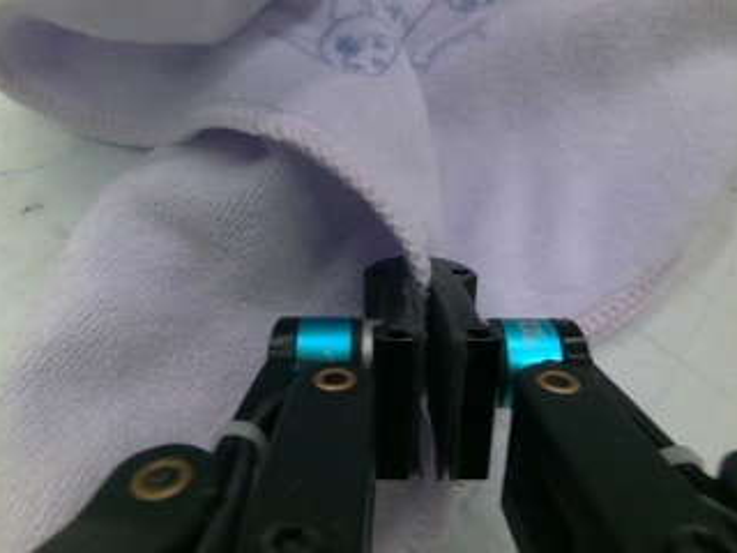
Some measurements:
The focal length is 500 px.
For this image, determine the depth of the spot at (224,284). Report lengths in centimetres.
9.6 centimetres.
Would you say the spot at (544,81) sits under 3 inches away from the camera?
No.
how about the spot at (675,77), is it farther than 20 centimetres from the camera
No.
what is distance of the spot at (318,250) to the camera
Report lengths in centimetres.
10.1 centimetres.
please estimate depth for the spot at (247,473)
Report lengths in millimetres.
60 millimetres.
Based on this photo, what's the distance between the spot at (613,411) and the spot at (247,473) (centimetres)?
4.7 centimetres.
